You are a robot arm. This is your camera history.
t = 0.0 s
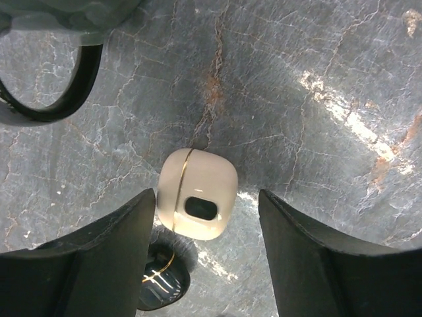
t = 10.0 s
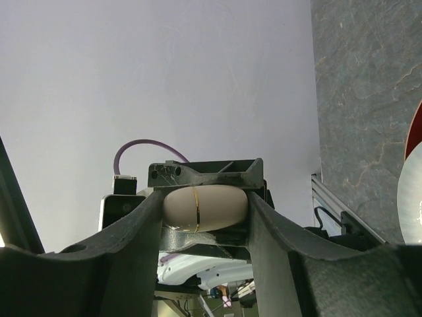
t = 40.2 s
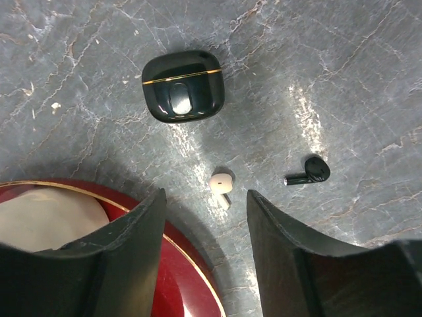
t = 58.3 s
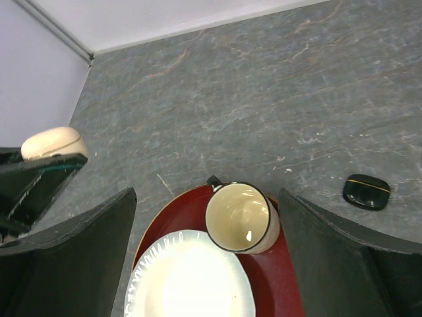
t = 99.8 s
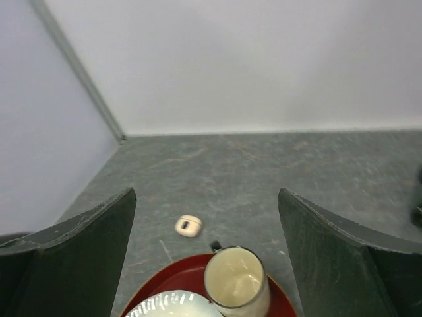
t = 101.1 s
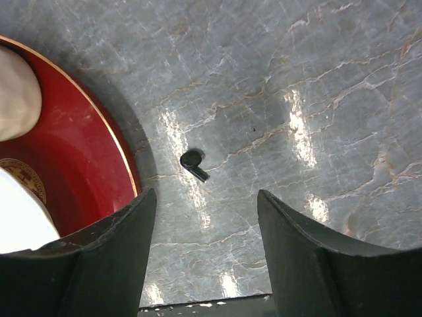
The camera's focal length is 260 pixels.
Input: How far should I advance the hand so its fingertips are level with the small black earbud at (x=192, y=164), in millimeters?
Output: 57 mm
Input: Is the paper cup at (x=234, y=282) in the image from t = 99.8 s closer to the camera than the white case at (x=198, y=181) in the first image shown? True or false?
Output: false
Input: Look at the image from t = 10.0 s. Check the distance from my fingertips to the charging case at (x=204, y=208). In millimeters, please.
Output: 15 mm
